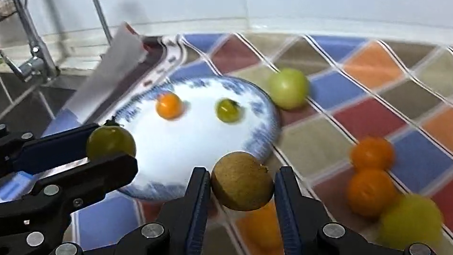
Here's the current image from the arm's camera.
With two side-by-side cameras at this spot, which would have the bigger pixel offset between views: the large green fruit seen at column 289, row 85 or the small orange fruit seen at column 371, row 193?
The small orange fruit.
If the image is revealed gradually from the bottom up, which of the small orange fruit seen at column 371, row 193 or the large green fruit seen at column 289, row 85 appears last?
The large green fruit.
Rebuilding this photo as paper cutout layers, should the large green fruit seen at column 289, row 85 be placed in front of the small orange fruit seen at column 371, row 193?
No.
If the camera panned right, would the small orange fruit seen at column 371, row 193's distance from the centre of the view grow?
No.
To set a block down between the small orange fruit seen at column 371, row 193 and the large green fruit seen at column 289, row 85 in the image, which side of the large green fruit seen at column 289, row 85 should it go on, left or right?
Right.
